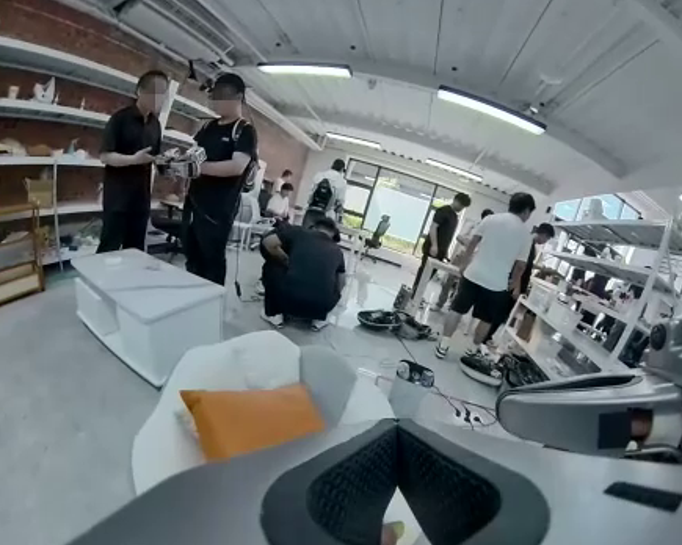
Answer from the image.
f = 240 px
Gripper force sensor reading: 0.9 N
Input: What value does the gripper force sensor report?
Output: The gripper force sensor reports 0.9 N.
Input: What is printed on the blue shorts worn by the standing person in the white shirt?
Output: The shorts are black, not blue.
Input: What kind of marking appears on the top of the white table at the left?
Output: The tabletop bears thin grey streaks resembling marble veining.
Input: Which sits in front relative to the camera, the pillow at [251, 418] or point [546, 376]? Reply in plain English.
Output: It looks like the pillow at [251, 418] is nearer.
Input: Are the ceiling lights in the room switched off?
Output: No, the ceiling lights are illuminated.
